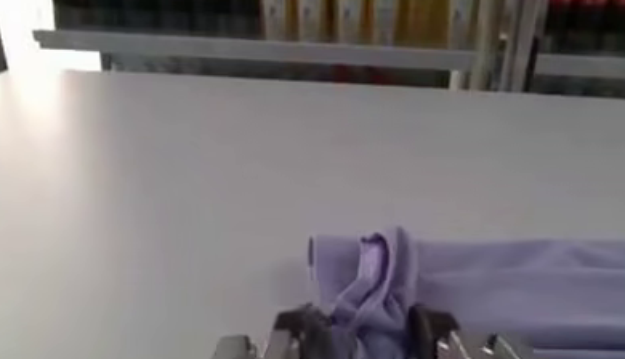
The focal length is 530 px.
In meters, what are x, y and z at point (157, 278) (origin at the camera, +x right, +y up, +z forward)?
(-0.079, -0.051, 0.274)

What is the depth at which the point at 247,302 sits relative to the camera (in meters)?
0.260

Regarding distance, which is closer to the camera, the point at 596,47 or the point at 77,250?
the point at 77,250

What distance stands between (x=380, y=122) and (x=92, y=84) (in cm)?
29.1

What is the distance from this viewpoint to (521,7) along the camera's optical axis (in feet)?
2.931

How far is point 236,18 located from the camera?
1.064m

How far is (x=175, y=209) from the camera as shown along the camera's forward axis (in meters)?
0.332

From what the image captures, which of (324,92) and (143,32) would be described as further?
(143,32)

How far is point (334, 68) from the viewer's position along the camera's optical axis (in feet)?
4.113

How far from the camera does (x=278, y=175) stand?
0.376 meters

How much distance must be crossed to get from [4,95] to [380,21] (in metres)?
0.722

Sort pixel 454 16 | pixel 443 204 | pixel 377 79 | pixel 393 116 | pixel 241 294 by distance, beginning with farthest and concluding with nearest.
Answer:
pixel 377 79, pixel 454 16, pixel 393 116, pixel 443 204, pixel 241 294

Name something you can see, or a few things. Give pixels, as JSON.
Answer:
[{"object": "T-shirt", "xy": [374, 289]}]

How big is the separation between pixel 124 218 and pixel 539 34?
837 mm

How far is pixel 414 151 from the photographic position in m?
0.419

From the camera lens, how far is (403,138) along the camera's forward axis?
44.0 centimetres

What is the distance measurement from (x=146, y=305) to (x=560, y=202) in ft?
0.902

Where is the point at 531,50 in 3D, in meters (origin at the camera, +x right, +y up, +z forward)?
(0.398, 0.234, 0.941)
